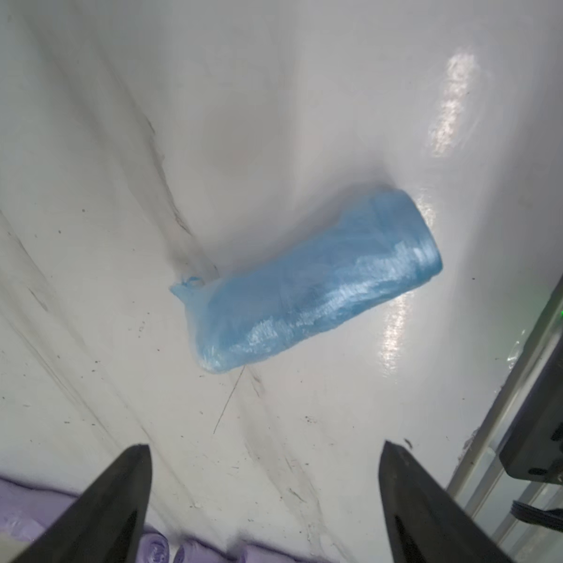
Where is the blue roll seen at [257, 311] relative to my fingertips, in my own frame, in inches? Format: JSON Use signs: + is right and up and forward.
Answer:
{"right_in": -0.2, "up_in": 0.8, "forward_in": 1.9}
